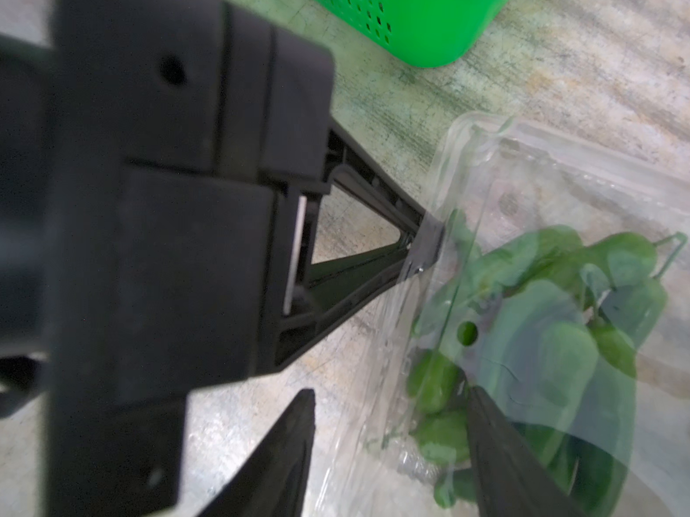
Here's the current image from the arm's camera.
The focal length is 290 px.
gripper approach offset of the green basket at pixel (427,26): 133 millimetres
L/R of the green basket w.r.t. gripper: Right
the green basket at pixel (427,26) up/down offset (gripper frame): Up: 115 millimetres
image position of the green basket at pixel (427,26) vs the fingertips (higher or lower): Higher
